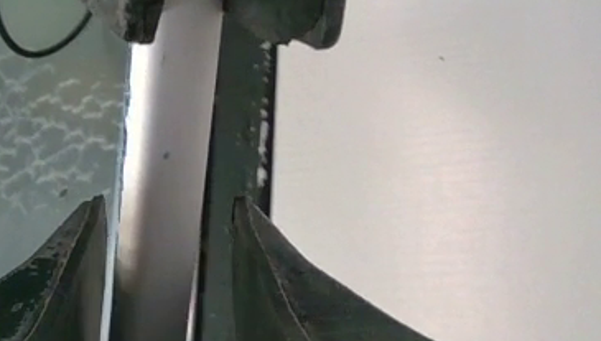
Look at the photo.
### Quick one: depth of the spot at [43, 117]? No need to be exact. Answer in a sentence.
Along the camera's viewing axis, the spot at [43, 117] is 0.55 metres out.

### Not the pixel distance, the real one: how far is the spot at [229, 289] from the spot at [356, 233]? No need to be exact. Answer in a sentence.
The vector from the spot at [229, 289] to the spot at [356, 233] has a length of 0.09 metres.

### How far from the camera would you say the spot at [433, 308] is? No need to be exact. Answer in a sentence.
Measured from the camera, the spot at [433, 308] is 0.34 metres away.

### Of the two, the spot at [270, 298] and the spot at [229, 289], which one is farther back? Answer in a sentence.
Of the spot at [270, 298] and the spot at [229, 289], the one with the larger depth is the spot at [229, 289].

